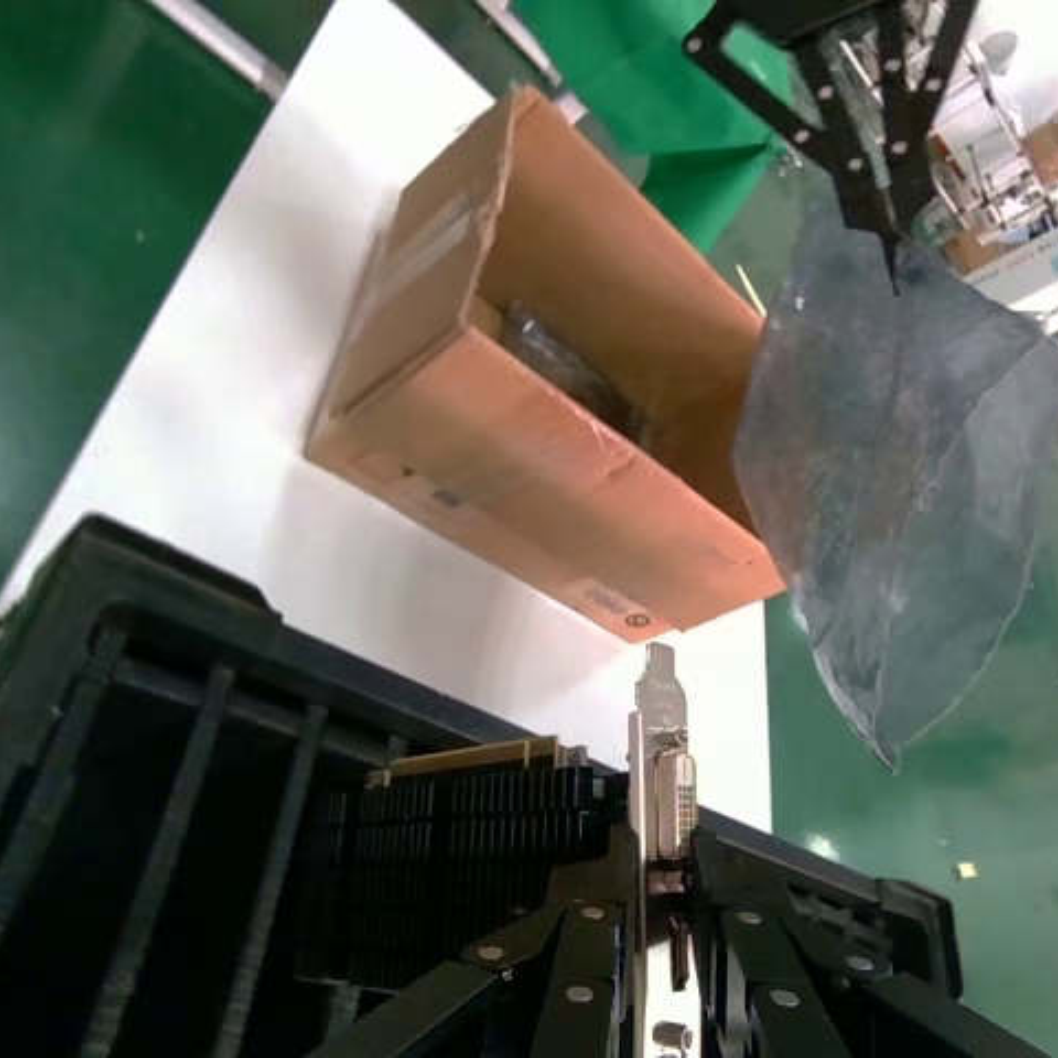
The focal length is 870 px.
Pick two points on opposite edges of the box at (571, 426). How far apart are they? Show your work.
Physical size: about 29.1 cm
Endpoints: (494, 562), (679, 237)
Apparent size = sqrt((679 - 494)^2 + (562 - 237)^2) = 374 px
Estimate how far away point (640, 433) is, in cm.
80.6
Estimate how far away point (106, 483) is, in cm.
44.6
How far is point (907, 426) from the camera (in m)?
0.278
